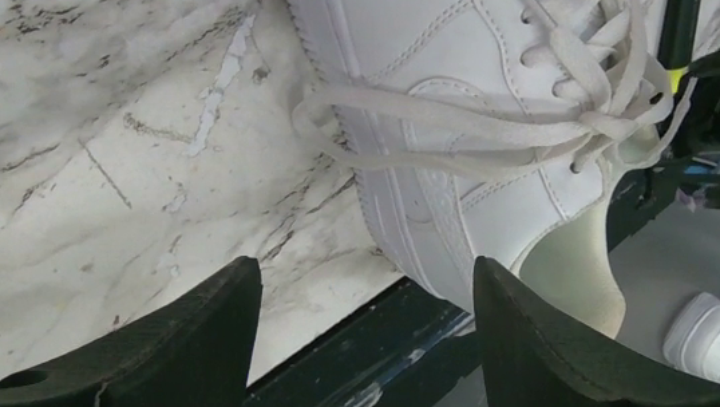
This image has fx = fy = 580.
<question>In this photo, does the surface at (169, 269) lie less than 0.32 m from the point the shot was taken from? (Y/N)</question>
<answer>Y.</answer>
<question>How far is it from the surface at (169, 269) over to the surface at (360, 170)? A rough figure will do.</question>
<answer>0.09 m.</answer>
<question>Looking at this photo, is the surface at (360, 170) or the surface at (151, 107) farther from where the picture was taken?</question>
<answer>The surface at (360, 170).</answer>
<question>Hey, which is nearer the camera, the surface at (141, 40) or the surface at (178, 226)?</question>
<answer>The surface at (141, 40).</answer>
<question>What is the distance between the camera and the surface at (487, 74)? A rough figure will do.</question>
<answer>0.18 m.</answer>
